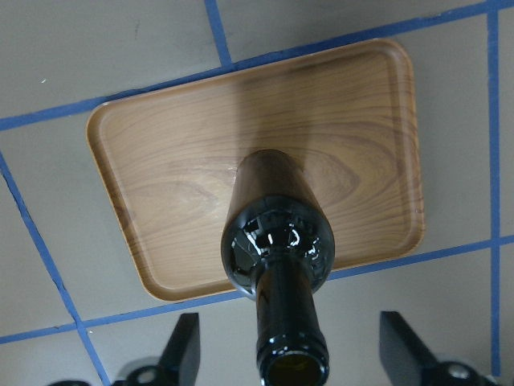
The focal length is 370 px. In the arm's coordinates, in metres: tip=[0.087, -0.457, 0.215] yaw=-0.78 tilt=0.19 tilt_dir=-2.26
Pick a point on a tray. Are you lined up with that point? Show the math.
Tray: at (336, 108)
Where the gripper would land: (288, 328)
Gap right in the picture ≈ 0.067 m
Gap up in the picture ≈ 0.072 m
Picture right, in the arm's axes = (cos(yaw), sin(yaw)) = (cos(-0.78), sin(-0.78)) = (0.711, -0.703)
Picture up, in the arm's axes = (-sin(yaw), cos(yaw)) = (0.703, 0.711)
Move = gap right × picture right + gap up × picture up = 0.067 × (0.711, -0.703) + 0.072 × (0.703, 0.711) = (0.098, 0.004) m
New position = tip + move = (0.087, -0.457) + (0.098, 0.004) = (0.185, -0.453) m
Distance to move = √(0.098² + 0.004²) = 0.098 m
Lined up (within 0.02 m)? 0.098 ≥ 0.02, so no
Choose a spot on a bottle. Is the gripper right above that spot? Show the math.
Bottle: at (277, 239)
Where the gripper would land: (288, 328)
Gap right in the picture ≈ -0.001 m
Gap up in the picture ≈ 0.016 m
Picture right, in the arm's axes = (cos(yaw), sin(yaw)) = (cos(-0.78), sin(-0.78)) = (0.711, -0.703)
Picture up, in the arm's axes = (-sin(yaw), cos(yaw)) = (0.703, 0.711)
Move = gap right × picture right + gap up × picture up = -0.001 × (0.711, -0.703) + 0.016 × (0.703, 0.711) = (0.011, 0.012) m
New position = tip + move = (0.087, -0.457) + (0.011, 0.012) = (0.098, -0.445) m
Distance to move = √(0.011² + 0.012²) = 0.016 m
Lined up (within 0.02 m)? 0.016 < 0.02, so yes
